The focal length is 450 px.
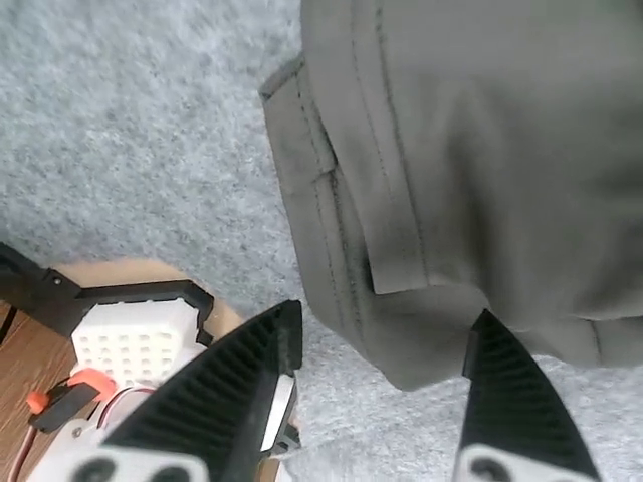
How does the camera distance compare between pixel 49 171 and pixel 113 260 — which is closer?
pixel 49 171

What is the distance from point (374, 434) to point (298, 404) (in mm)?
42

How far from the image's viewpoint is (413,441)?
22.4 centimetres

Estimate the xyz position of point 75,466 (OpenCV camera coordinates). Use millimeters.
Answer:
(-40, 35, 71)

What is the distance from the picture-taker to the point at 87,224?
0.175 metres

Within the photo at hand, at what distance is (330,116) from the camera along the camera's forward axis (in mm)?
122

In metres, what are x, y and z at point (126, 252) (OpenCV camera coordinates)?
(-0.082, 0.004, 0.181)

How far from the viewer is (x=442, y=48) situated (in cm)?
11.0

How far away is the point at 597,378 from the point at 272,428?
0.495 ft

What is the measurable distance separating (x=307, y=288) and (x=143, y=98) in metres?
0.081

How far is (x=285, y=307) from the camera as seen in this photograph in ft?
0.422

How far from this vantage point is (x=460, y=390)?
19.3 centimetres

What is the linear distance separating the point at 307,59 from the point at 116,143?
0.073m

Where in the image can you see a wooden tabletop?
(25, 403)

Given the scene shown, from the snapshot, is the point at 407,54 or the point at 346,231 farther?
the point at 346,231

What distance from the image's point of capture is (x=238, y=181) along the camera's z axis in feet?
0.487

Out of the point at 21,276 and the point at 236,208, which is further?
the point at 21,276

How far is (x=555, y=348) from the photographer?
15.4 centimetres
